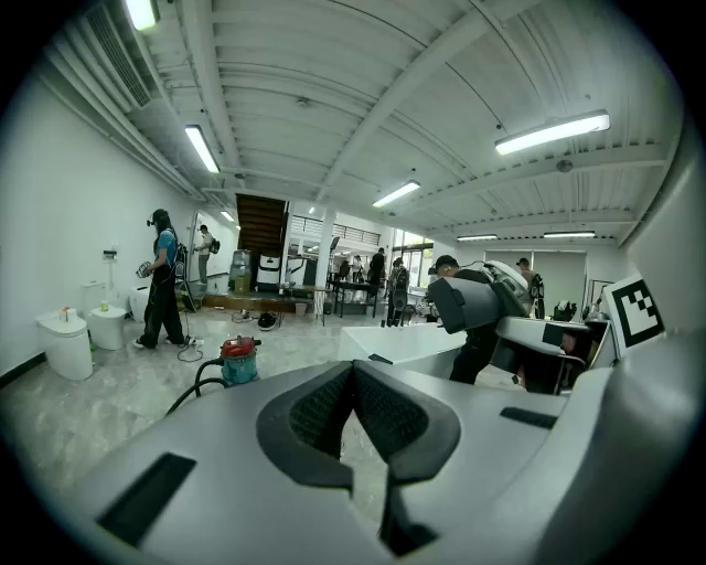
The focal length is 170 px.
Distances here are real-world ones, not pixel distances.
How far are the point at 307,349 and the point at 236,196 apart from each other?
12.351ft

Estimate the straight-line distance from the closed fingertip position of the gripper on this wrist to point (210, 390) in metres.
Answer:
1.833

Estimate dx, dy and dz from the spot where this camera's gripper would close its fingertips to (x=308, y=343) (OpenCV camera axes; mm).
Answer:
(-662, 878, 2293)

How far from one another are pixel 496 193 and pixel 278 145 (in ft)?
12.379

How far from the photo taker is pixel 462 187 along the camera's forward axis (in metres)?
2.333

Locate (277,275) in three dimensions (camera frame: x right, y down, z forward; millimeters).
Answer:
(-1951, -175, 4196)

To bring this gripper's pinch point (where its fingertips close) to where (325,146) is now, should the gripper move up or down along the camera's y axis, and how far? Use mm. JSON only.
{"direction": "up", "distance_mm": 2003}

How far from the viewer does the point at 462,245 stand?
186.55 inches

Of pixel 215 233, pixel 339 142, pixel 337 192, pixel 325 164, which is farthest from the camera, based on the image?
pixel 215 233

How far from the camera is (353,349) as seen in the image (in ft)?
4.903

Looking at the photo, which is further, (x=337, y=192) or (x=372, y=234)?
(x=372, y=234)

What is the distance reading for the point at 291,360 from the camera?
6.230 feet

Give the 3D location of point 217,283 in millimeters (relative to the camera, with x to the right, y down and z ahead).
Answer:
(-3802, 30, 4039)

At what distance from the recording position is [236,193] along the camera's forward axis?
126.04 inches

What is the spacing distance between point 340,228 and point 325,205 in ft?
3.320

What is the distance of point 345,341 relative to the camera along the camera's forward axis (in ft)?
5.406

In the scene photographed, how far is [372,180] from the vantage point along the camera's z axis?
9.255 ft

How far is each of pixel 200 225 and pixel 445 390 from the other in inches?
225.38

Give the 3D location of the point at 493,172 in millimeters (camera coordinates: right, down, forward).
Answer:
(2146, -1659, 1821)

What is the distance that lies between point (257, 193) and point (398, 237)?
393.9 cm

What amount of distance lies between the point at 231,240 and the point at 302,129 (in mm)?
4497

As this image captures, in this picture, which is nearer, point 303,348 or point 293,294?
point 303,348

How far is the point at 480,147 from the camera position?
4.831ft

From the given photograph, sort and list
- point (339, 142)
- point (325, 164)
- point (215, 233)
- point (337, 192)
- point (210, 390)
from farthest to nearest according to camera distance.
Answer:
point (215, 233)
point (337, 192)
point (325, 164)
point (339, 142)
point (210, 390)

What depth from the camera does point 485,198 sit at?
2.546 meters

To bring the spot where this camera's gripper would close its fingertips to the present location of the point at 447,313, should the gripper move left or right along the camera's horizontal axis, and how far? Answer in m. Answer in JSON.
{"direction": "right", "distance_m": 0.066}
